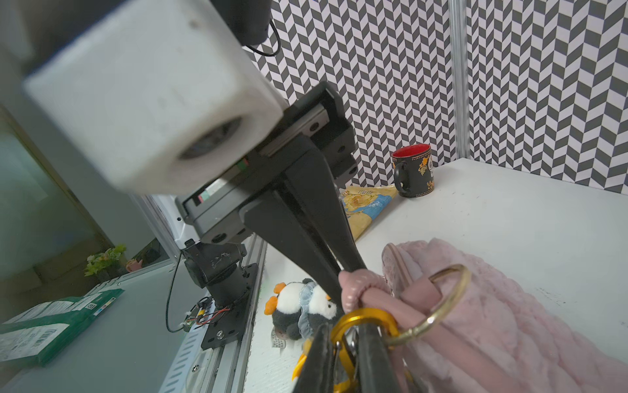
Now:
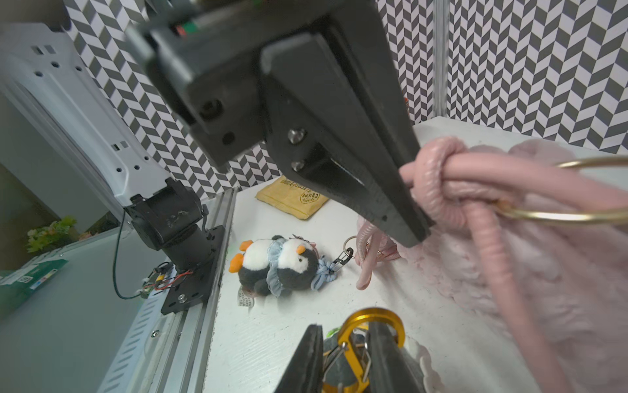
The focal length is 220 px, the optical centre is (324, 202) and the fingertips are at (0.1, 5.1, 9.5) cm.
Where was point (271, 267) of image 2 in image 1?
[303, 311]
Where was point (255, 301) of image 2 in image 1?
[286, 343]
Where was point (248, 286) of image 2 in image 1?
[280, 328]
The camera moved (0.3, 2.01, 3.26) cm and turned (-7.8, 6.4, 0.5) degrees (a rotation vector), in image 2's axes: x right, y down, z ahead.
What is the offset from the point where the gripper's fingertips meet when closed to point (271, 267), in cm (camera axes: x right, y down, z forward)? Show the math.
Match in image 1: (303, 311)
Lens distortion: small, but non-square pixels can throw off triangulation
Depth ≈ 27.0 cm
Right of the camera ≈ -6.5 cm
Down from the camera ≈ 7.4 cm
From the fingertips = (right, down, depth) - fingertips = (-6.5, 7.4, 27.0) - (0.1, 5.1, 9.5) = (-6.6, 2.3, 17.5) cm
Between the fingers? no
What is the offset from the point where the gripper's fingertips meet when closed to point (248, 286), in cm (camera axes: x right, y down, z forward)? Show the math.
Match in image 1: (280, 328)
Lens distortion: small
With the camera's turn undone = (280, 328) rotated by (7.8, -6.4, -0.5) degrees = (258, 294)
Shift in x = 258 - 248 = 10 px
Pixels from centre = 258 - 324 = -66 px
Depth = (focal length * move right - pixels from centre * move ahead) / shift = (220 * 0.3 - (-66) * 3.26) / 10 = (66 - (-215.16)) / 10 = 281.16 / 10 = 28.1 cm
Right of the camera ≈ -9.8 cm
Down from the camera ≈ 10.0 cm
From the fingertips = (right, down, depth) - fingertips = (-9.8, 10.0, 28.1) - (0.1, 5.1, 9.5) = (-9.9, 4.9, 18.6) cm
Between the fingers? no
